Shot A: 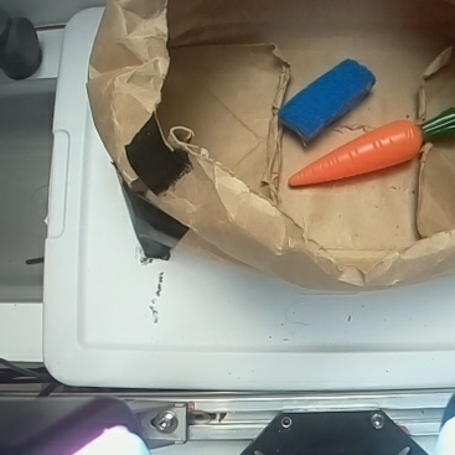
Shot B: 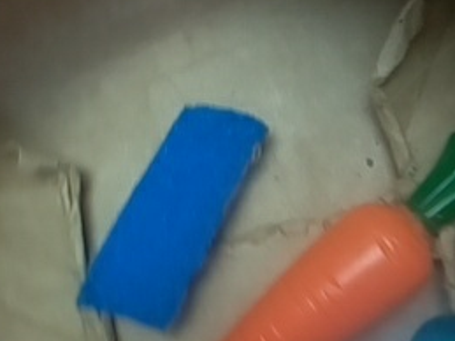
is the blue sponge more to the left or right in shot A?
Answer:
right
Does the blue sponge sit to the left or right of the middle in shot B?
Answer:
left
